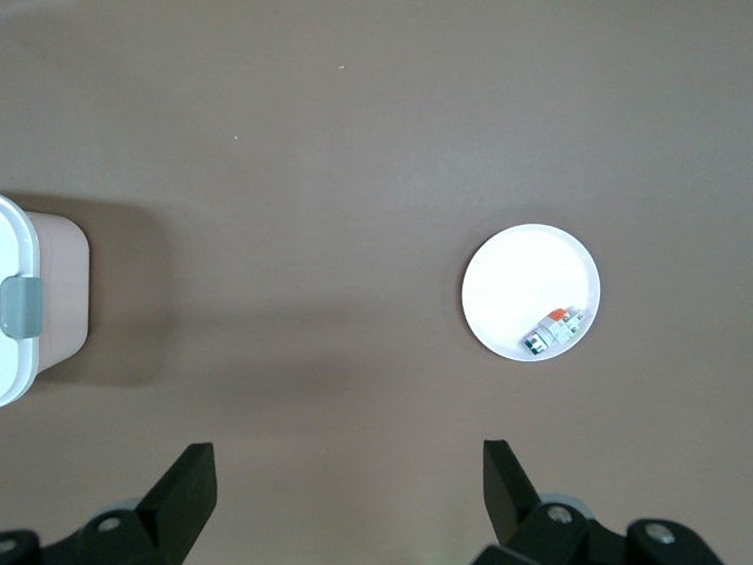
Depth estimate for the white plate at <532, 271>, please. 61.4 cm
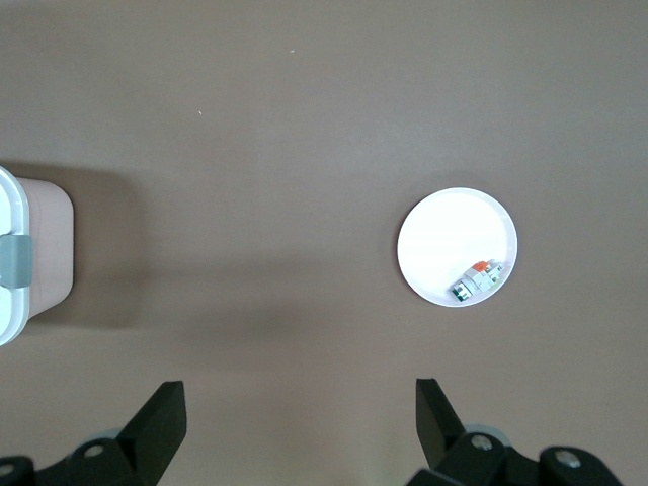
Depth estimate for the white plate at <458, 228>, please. 60.9 cm
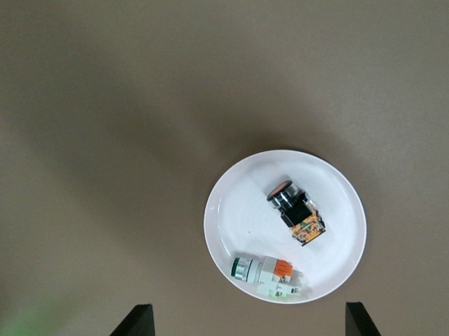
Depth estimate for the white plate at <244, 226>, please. 38.9 cm
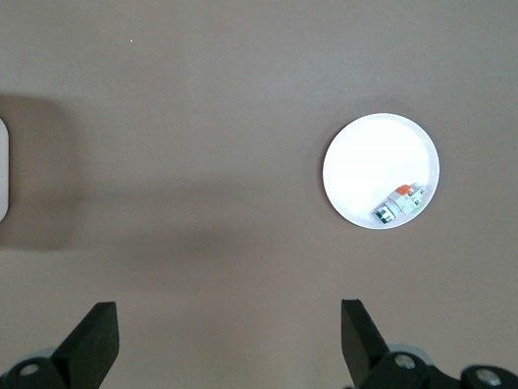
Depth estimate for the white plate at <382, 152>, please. 60.8 cm
